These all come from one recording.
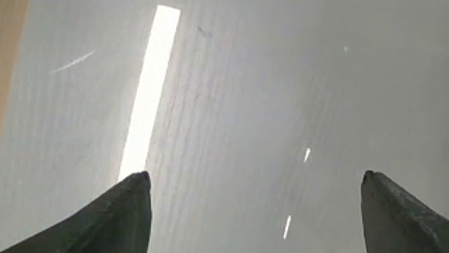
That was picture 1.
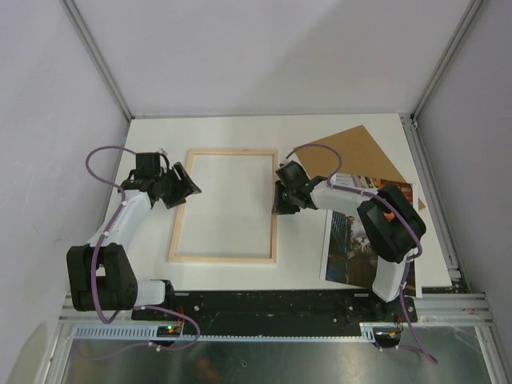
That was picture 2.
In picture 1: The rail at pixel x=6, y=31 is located 4.6 inches from the end effector's fingertips.
